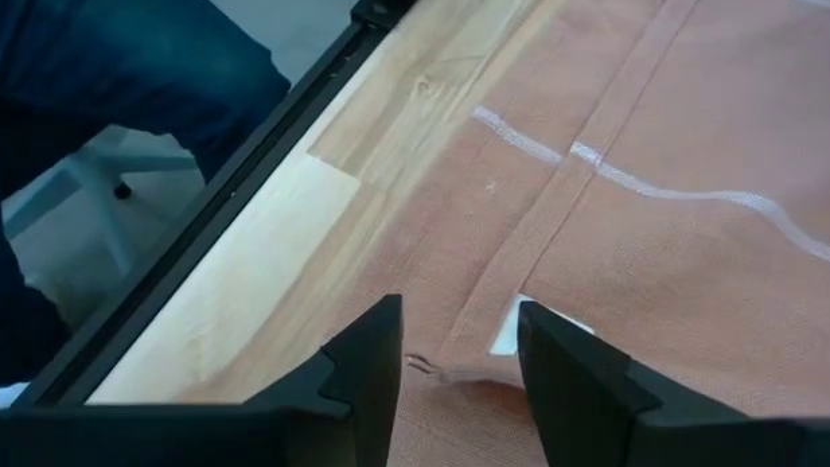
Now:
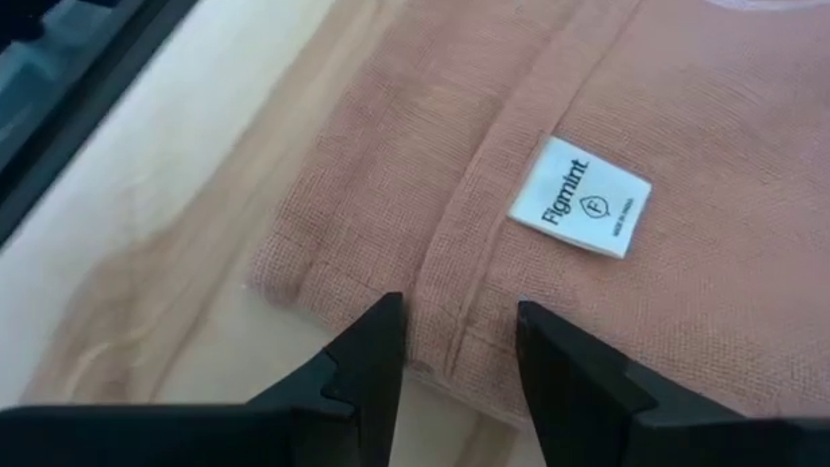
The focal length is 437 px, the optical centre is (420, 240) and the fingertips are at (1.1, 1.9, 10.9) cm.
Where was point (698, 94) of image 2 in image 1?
[626, 266]
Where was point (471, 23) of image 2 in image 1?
[460, 206]
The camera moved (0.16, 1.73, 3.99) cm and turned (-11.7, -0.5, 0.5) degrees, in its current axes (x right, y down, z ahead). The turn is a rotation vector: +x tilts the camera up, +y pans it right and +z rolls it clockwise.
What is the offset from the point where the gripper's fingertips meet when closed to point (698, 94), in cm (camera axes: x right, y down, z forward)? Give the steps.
Same point in image 1: (626, 266)
Lens distortion: small
Corrected for the turn = (626, 266) rotated by (11.7, 0.5, -0.5) degrees = (632, 174)
Shift in y = 174 - 94 = 80 px
Pixels from centre = 174 - 240 = -66 px
Depth = (focal length * move down - pixels from centre * move ahead) / shift = (437 * 1.73 - (-66) * 3.99) / 80 = (756.01 - (-263.34)) / 80 = 1019.35 / 80 = 12.7 cm
Right of the camera ≈ 8.2 cm
Down from the camera ≈ -4.3 cm
Offset = (right, down, depth) - fingertips = (8.2, -4.3, 12.7) - (1.1, 1.9, 10.9) = (7.1, -6.2, 1.8) cm
Would the fingertips close on that exact spot? no
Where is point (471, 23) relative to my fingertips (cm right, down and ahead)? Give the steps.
Same point in image 1: (460, 206)
Lens distortion: small
Corrected for the turn = (460, 206) rotated by (11.7, 0.5, -0.5) degrees = (465, 113)
Shift in y = 113 - 23 = 90 px
Pixels from centre = 113 - 240 = -127 px
Depth = (focal length * move down - pixels from centre * move ahead) / shift = (437 * 1.73 - (-127) * 3.99) / 90 = (756.01 - (-506.73)) / 90 = 1262.74 / 90 = 14.0 cm
Right of the camera = (x - centre x) * depth / focal length = (471 - 420) * 14.0 / 437 = 1.6 cm
Down from the camera = (y - centre y) * depth / focal length = (23 - 240) * 14.0 / 437 = -7.0 cm
Offset = (right, down, depth) - fingertips = (1.6, -7.0, 14.0) - (1.1, 1.9, 10.9) = (0.5, -8.9, 3.1) cm
Would the fingertips close on that exact spot? no
